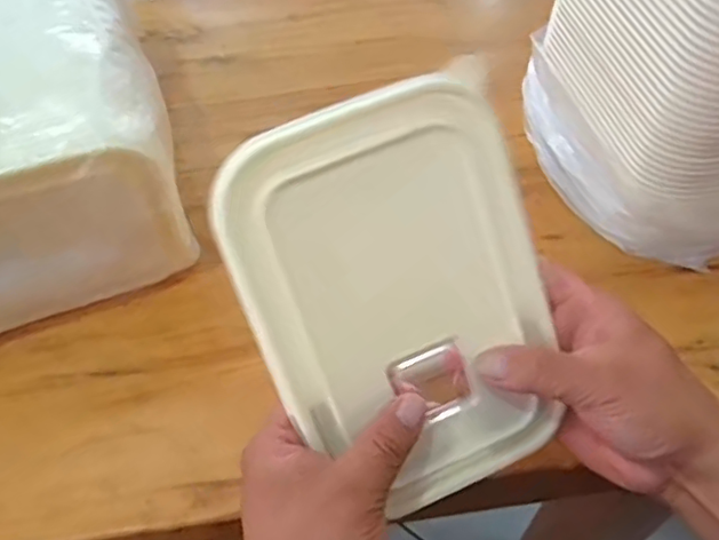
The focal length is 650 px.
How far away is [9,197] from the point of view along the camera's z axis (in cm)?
35.8

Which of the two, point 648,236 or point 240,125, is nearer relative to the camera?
point 648,236

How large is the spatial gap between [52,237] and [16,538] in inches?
6.71

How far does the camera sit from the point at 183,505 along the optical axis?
1.225ft

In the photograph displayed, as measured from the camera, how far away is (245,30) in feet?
2.163

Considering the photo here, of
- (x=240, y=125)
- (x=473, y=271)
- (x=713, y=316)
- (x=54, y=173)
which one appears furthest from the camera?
(x=240, y=125)

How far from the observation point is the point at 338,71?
609mm

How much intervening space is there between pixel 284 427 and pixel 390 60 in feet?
1.391

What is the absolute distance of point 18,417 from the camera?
40.7 cm

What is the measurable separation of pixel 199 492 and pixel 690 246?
37.3cm

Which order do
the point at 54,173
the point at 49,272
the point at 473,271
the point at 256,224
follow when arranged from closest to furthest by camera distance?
1. the point at 256,224
2. the point at 473,271
3. the point at 54,173
4. the point at 49,272

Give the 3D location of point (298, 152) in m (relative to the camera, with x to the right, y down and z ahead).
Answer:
(-0.026, -0.050, 0.269)

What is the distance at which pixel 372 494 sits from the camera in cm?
28.8

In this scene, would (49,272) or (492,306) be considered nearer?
(492,306)

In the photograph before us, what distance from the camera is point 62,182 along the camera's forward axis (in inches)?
14.24

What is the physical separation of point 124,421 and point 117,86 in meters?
0.210

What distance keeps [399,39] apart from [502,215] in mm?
403

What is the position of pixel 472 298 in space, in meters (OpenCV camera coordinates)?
(0.053, 0.013, 0.311)

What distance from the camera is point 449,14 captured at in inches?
27.46

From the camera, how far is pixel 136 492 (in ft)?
1.244

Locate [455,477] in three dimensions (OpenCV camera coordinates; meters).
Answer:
(0.048, 0.104, 0.335)

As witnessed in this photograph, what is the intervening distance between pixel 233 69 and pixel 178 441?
1.232ft

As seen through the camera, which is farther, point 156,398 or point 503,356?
point 156,398
